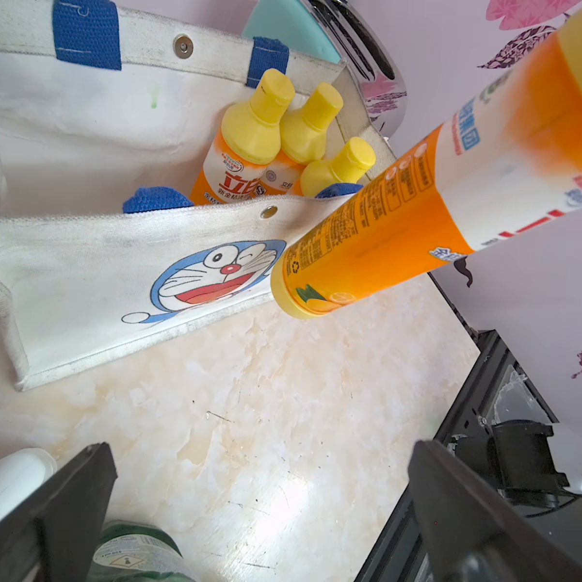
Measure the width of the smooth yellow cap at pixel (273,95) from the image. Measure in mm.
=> Around 26 millimetres
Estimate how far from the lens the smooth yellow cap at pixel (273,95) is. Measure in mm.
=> Around 243 millimetres
